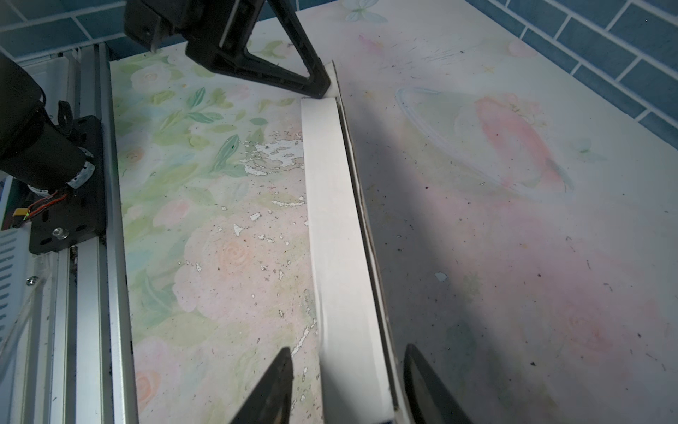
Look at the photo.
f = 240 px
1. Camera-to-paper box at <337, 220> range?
Around 0.136 m.
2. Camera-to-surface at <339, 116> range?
Around 0.177 m.
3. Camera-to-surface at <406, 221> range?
Around 0.289 m.
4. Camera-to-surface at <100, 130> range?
Around 0.350 m.
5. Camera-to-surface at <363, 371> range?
Around 0.101 m.
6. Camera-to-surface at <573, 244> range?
Around 0.277 m.
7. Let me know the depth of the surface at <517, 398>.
It's 0.213 m away.
